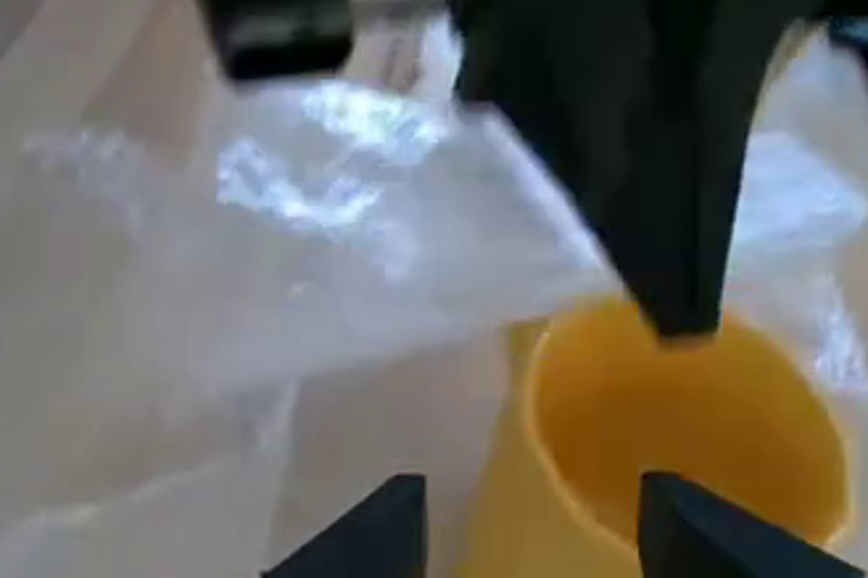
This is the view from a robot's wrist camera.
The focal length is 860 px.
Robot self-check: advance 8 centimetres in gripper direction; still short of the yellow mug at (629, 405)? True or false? true
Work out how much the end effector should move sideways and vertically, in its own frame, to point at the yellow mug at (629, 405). right by 1.9 inches / down by 1.7 inches
